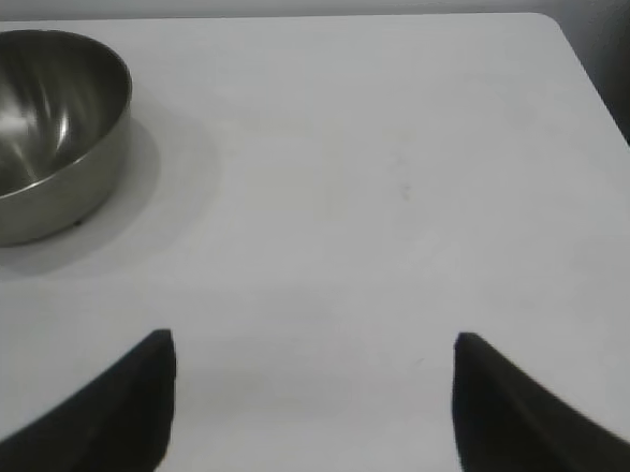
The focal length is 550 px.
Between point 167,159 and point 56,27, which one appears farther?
point 56,27

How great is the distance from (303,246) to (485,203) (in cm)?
14.7

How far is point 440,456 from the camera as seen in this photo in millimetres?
305

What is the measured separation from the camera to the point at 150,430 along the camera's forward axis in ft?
0.34

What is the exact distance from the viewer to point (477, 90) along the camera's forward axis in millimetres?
522

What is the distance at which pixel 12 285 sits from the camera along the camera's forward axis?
0.38 meters

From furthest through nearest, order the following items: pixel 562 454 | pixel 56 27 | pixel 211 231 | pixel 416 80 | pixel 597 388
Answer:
1. pixel 56 27
2. pixel 416 80
3. pixel 211 231
4. pixel 597 388
5. pixel 562 454

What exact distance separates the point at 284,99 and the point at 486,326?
28.4 centimetres

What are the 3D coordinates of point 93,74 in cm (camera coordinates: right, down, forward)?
(-18.2, -13.3, 45.6)

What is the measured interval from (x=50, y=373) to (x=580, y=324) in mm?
332

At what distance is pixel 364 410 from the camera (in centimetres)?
32.2

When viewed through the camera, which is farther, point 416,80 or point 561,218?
point 416,80

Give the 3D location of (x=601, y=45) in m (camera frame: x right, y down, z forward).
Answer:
(0.355, -0.237, 0.684)

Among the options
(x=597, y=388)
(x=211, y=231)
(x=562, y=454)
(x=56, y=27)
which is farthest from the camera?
(x=56, y=27)

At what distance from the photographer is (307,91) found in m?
0.53

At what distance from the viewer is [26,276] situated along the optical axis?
0.39 m

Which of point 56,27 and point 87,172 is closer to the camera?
point 87,172

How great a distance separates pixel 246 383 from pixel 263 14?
1.580ft

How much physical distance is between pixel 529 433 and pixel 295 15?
25.45 inches

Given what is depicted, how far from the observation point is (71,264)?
1.296ft

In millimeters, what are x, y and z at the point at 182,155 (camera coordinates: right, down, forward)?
(-113, -69, 469)

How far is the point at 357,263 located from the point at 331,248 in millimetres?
23

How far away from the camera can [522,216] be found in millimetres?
418
